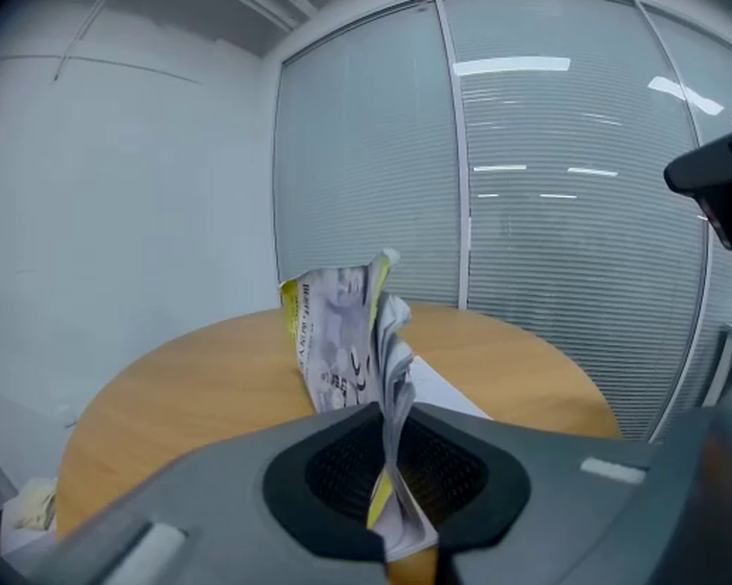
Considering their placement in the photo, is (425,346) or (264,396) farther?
(425,346)

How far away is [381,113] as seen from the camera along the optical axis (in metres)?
0.86

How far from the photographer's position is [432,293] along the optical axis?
879 mm

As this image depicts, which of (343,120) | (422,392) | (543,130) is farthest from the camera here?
(343,120)

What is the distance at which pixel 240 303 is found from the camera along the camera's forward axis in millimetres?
1279

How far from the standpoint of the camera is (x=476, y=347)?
40.1cm

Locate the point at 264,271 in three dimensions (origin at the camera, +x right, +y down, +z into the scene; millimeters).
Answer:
(-673, -142, 1357)

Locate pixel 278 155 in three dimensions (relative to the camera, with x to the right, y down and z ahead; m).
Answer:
(-0.585, -0.895, 1.235)

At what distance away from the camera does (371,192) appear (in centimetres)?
95.1

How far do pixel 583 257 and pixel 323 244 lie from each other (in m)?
1.18

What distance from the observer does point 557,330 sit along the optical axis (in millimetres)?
623

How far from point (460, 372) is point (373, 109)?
1.19m

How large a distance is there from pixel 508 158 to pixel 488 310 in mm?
606

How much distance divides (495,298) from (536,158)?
0.57 m

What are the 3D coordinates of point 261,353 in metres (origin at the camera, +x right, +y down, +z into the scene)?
(-0.227, 0.129, 0.431)

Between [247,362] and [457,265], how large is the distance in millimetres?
773

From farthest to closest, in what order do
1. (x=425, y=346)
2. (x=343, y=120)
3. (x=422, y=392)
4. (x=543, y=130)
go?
1. (x=343, y=120)
2. (x=543, y=130)
3. (x=425, y=346)
4. (x=422, y=392)

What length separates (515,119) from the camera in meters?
0.58

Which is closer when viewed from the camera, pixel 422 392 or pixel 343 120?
pixel 422 392

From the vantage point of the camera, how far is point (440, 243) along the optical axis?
2.713ft

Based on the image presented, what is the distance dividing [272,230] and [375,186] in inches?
30.41

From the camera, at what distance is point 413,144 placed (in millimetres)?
812

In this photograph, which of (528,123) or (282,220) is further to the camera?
(282,220)
